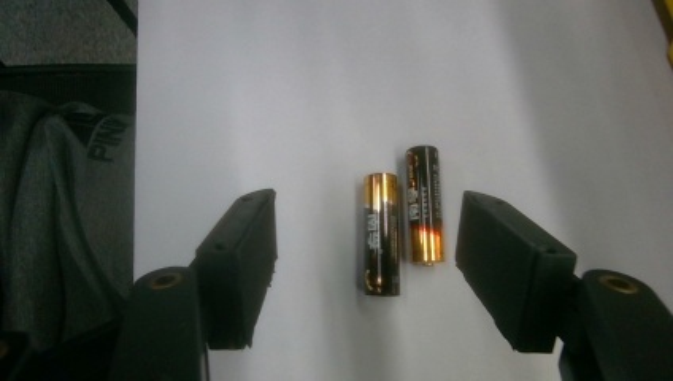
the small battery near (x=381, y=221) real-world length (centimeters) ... 5
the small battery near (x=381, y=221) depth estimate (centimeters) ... 14
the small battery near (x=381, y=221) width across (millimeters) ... 13
